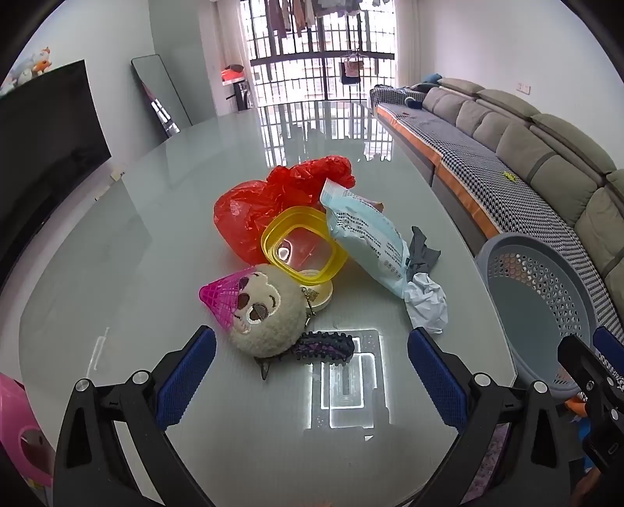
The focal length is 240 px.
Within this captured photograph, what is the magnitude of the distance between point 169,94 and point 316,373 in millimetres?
2562

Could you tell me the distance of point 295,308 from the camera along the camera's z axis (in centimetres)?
16.1

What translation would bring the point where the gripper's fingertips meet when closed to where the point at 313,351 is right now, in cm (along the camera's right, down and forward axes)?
(0.1, 3.1, 3.7)

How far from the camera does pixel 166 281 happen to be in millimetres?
243

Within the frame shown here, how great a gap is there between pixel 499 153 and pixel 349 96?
2.87 m

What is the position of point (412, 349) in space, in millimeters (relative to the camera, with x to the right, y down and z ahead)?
(48, 42, 103)

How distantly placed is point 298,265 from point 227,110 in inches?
108.81

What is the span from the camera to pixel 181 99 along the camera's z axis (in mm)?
1651

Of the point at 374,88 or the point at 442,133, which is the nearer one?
the point at 442,133

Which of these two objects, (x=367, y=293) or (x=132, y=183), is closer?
(x=367, y=293)

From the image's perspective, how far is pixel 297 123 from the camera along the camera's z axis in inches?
25.04

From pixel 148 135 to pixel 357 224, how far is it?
2.25 m

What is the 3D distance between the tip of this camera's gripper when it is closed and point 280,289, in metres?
0.04

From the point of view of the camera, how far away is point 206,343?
96 millimetres

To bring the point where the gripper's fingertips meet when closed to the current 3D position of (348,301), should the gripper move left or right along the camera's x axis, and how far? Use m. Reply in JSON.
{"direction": "right", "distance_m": 0.032}

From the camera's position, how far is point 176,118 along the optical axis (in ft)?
5.74

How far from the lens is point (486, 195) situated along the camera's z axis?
2.701ft

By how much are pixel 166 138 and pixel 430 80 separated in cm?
309.6

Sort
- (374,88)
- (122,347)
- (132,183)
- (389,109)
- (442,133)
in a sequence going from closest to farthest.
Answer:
(122,347) < (132,183) < (442,133) < (389,109) < (374,88)

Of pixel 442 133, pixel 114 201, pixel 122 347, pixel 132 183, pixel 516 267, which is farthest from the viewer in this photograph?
pixel 442 133

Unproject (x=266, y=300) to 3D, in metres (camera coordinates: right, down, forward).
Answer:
(-0.032, 0.027, 0.161)

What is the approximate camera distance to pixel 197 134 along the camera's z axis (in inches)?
29.25

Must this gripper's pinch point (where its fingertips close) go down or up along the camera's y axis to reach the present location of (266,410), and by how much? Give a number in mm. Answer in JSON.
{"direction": "down", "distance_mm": 74}

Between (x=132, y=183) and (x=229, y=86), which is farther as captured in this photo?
(x=229, y=86)

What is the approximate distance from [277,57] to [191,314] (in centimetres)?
404.5

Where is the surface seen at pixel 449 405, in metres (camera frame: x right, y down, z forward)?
(0.047, 0.050, 0.061)

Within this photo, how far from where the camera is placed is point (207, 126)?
0.82 metres
